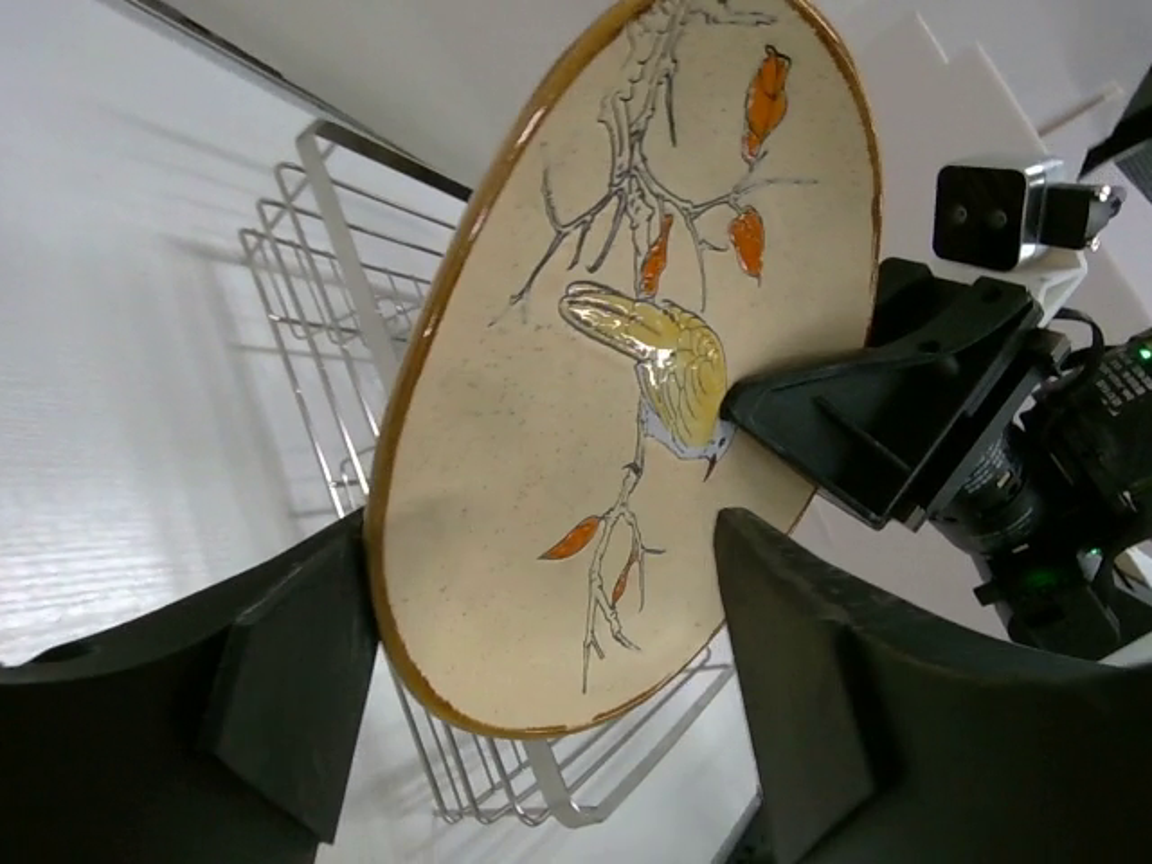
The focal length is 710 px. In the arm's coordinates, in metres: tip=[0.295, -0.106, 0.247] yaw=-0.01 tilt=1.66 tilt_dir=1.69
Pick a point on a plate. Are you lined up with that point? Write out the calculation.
Plate: pixel (648, 342)
Going straight down, the gripper lands at: (489, 553)
Gap right in the picture ≈ 0.006 m
Gap up in the picture ≈ 0.051 m
Picture right, in the arm's axes = (cos(yaw), sin(yaw)) = (cos(-0.01), sin(-0.01)) = (1.000, -0.010)
Picture up, in the arm's axes = (-sin(yaw), cos(yaw)) = (0.010, 1.000)
Move = gap right * picture right + gap up * picture up = 0.006 * (1.000, -0.010) + 0.051 * (0.010, 1.000) = (0.007, 0.051) m
Goal = tip + move = (0.295, -0.106) + (0.007, 0.051) = (0.302, -0.055) m
Distance to move = sqrt(0.007^2 + 0.051^2) = 0.051 m
Lined up (within 0.02 m)? 0.051 >= 0.02, so no
